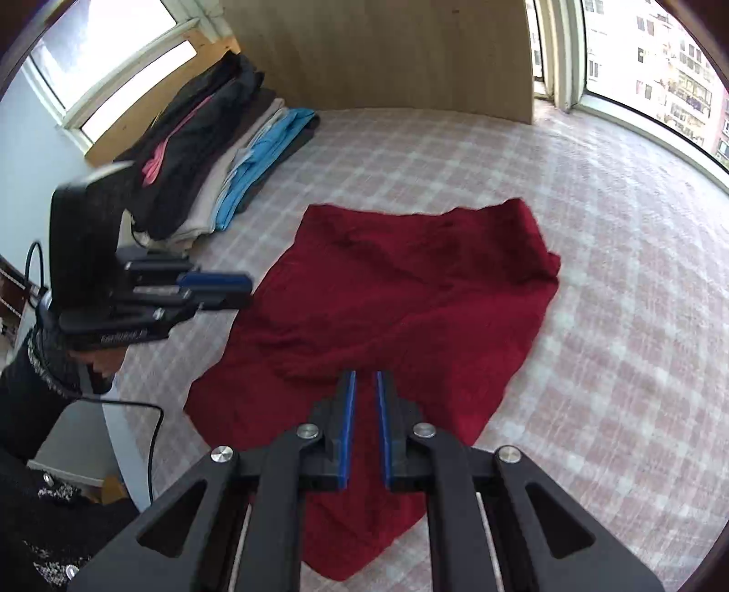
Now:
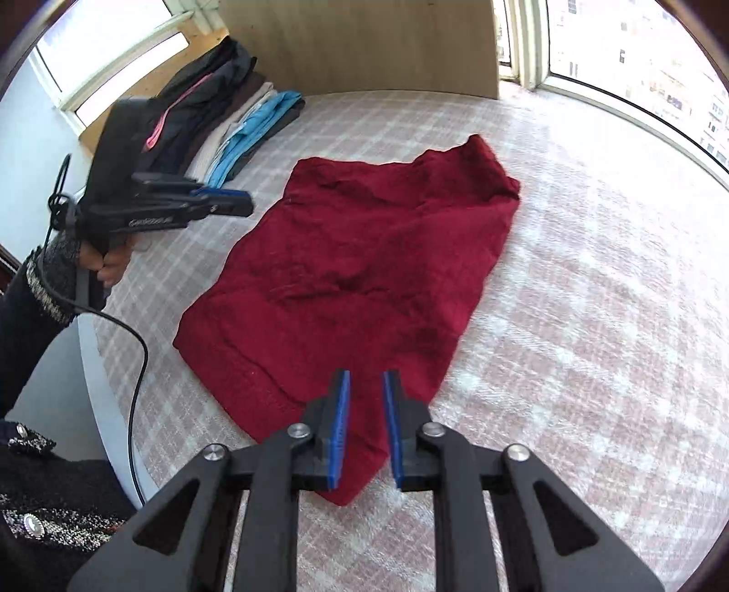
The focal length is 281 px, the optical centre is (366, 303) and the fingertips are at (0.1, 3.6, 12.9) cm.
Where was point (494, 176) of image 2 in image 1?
[532, 256]
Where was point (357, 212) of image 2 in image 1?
[373, 282]
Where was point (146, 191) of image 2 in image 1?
[124, 282]
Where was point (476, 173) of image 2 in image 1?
[511, 247]
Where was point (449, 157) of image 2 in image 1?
[481, 220]
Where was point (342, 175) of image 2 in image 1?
[357, 231]
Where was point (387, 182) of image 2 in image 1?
[407, 246]
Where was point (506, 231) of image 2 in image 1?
[539, 324]
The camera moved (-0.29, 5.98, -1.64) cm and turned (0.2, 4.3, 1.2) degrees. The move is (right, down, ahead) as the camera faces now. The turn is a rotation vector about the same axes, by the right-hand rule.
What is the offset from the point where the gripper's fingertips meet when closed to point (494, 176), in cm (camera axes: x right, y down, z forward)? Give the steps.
In image 1: (532, 256)
Lens distortion: too large to triangulate
Depth ≈ 17.6 cm
Right of the camera ≈ 9.4 cm
Down from the camera ≈ -9.3 cm
Offset = (right, down, depth) − fingertips = (9.4, -9.3, 17.6) − (0.1, 3.6, 12.9) = (9.3, -12.9, 4.7) cm
Is that point where the fingertips would close? no
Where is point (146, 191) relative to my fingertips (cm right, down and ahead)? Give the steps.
In image 1: (124, 282)
Lens distortion: too large to triangulate
Depth ≈ 12.8 cm
Right of the camera ≈ -14.3 cm
Down from the camera ≈ -7.3 cm
Offset = (right, down, depth) − fingertips = (-14.3, -7.3, 12.8) − (0.1, 3.6, 12.9) = (-14.4, -10.9, -0.1) cm
Is that point where the fingertips would close? no
